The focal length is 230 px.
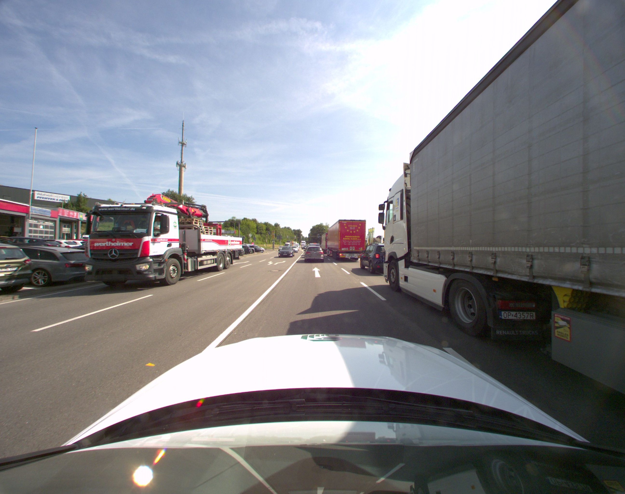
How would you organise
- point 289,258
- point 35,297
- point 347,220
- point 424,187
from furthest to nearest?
point 289,258 → point 347,220 → point 35,297 → point 424,187

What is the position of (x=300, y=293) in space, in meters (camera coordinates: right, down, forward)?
(-0.51, 1.49, 7.32)

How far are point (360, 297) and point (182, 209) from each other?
35.8 ft

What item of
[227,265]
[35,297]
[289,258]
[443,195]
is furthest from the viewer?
[289,258]

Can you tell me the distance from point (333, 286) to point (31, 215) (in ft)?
105

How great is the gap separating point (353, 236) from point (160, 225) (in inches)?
617

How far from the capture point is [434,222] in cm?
501

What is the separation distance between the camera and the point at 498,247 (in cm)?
325

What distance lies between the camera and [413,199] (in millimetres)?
6053

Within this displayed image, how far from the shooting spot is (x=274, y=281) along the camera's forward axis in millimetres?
9873

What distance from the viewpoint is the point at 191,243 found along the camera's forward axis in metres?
12.4

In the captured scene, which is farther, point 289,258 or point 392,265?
point 289,258

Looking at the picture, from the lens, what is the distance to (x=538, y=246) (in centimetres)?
261

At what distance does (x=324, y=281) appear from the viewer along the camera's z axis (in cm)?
986

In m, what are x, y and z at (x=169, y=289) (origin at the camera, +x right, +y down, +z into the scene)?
(-5.35, 1.58, 8.50)

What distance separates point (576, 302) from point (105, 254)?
12.5 m

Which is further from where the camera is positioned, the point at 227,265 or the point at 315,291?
the point at 227,265

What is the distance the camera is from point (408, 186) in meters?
6.89

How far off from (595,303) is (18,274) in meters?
13.4

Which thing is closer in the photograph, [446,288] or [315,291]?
[446,288]

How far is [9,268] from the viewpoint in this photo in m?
7.18

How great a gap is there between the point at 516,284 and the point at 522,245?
1169mm

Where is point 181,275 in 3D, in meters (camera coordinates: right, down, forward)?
(-5.81, 1.28, 10.08)
